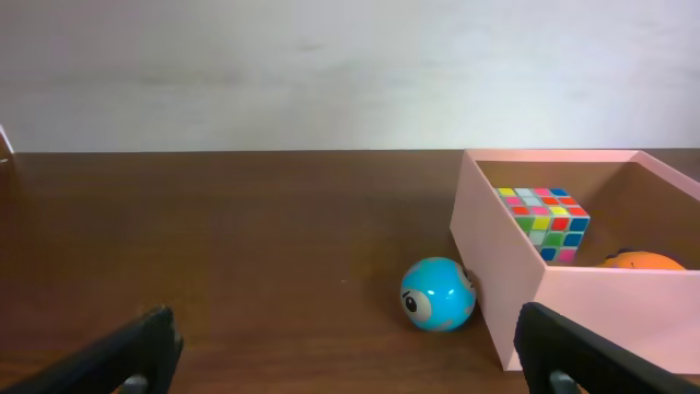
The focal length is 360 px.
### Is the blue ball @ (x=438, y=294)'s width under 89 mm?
yes

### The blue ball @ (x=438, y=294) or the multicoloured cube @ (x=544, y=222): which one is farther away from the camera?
The multicoloured cube is further.

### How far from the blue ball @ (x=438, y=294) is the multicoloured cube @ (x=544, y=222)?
They're about 15.6 cm apart.

